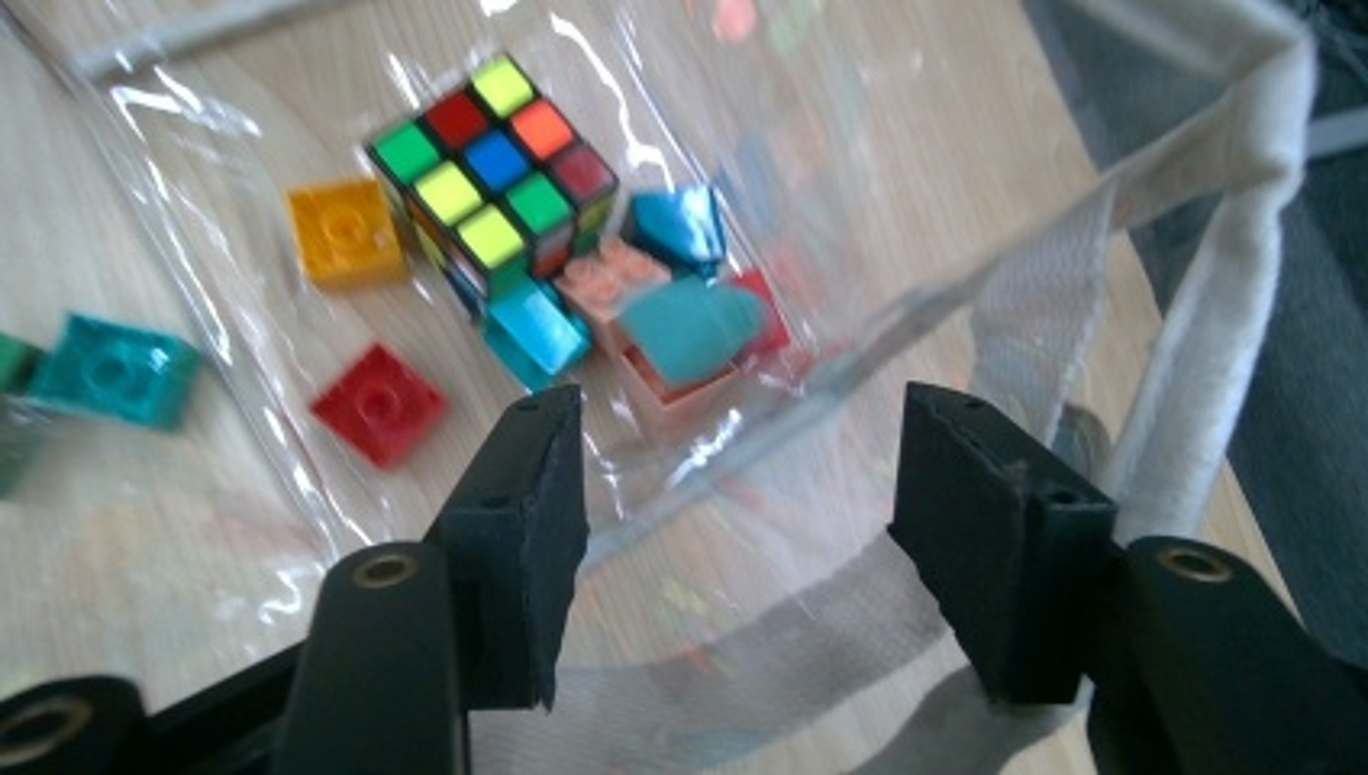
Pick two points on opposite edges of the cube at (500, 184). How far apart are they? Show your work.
Physical size ≈ 6.3 cm
Endpoints: (442, 96), (556, 268)
Size in pixels = sqrt((556 - 442)^2 + (268 - 96)^2) = 206 px
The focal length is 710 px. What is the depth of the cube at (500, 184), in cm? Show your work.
Distance = focal length * physical size / size in pixels = 710 * 6.3 / 206 = 21.7 cm
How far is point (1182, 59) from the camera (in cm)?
9.1
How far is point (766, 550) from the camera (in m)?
0.275
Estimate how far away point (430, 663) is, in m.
0.054
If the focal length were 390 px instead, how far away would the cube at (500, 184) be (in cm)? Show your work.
Distance = focal length * physical size / size in pixels = 390 * 6.3 / 206 = 11.9 cm
